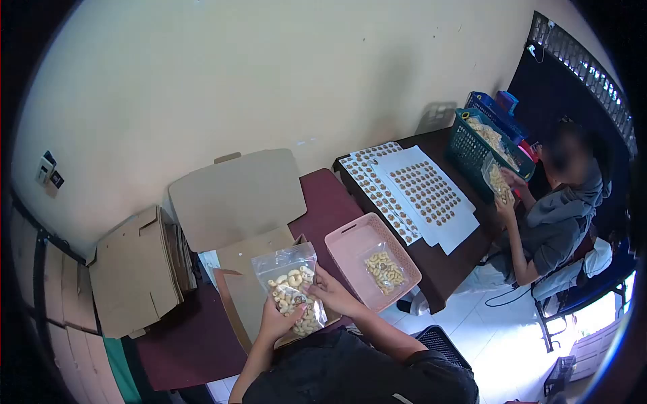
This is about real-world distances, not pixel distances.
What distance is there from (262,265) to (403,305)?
1.362m

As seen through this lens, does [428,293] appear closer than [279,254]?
No

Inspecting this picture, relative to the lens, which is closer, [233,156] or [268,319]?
[268,319]

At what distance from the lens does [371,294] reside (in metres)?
0.665

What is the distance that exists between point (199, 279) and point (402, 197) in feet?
2.998

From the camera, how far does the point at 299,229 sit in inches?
31.22

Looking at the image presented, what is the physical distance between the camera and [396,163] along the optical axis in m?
1.012

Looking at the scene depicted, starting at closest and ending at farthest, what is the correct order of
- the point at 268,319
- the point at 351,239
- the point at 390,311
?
1. the point at 268,319
2. the point at 351,239
3. the point at 390,311

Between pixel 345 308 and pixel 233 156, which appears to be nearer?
pixel 345 308

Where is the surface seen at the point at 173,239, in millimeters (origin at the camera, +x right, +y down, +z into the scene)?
(-608, 137, 646)

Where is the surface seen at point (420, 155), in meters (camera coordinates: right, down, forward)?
(0.542, -0.291, 1.088)

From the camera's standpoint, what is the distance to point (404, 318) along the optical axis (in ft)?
4.443

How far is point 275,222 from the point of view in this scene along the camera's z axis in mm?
754

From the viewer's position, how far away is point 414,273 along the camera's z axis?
0.663 metres

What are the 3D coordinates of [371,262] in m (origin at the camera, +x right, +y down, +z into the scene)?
(0.161, 0.208, 0.721)

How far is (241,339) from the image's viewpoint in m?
0.476

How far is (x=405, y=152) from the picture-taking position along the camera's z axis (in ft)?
3.539

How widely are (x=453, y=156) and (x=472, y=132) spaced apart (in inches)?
8.66

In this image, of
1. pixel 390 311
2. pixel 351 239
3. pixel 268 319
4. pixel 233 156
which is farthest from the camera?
pixel 390 311

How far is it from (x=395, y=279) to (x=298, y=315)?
1.385ft

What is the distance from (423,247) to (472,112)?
38.87 inches

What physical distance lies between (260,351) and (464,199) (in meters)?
1.111

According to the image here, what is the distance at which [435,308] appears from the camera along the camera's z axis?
634 millimetres
